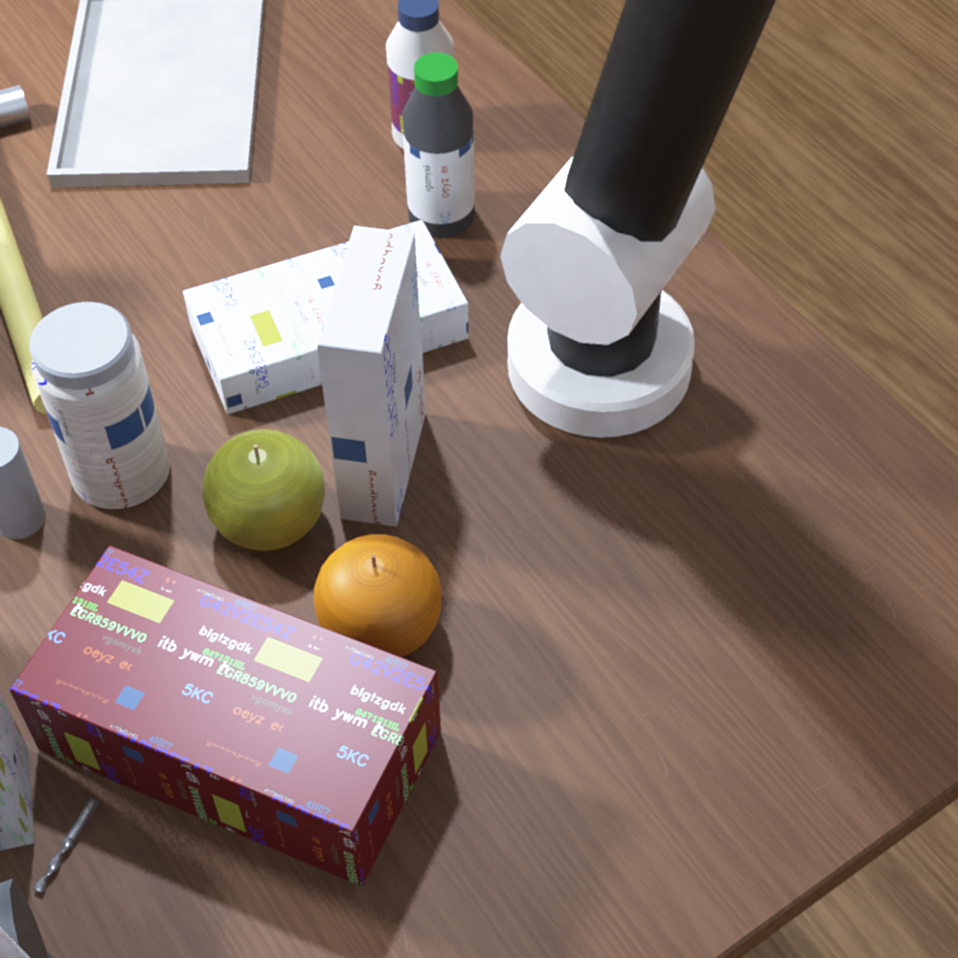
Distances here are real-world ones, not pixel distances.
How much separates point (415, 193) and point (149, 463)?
11.50 inches

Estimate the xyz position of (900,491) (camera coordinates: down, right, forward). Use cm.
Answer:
(0.8, 27.6, 108.0)

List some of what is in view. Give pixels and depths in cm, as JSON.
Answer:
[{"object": "jar", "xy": [100, 404], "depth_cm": 98.9}, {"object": "box", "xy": [233, 712], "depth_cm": 90.7}]

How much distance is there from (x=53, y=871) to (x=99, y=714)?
97 mm

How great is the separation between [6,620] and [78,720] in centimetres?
14.8

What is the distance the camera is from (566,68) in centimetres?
256.3

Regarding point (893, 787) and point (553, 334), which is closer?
point (893, 787)

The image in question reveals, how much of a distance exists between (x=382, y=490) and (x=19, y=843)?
11.81 inches

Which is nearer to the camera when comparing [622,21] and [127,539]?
[622,21]

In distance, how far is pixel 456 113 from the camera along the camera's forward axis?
1.141 metres

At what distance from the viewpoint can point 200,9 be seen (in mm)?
1381

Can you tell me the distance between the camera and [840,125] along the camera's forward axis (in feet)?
8.135

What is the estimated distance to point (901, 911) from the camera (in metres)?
1.748

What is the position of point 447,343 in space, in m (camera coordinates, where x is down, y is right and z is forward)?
(-0.095, -0.022, 1.158)

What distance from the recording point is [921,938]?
173.0 cm

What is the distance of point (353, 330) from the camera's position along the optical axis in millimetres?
939

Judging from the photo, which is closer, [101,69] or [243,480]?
[243,480]

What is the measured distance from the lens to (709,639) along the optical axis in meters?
1.015
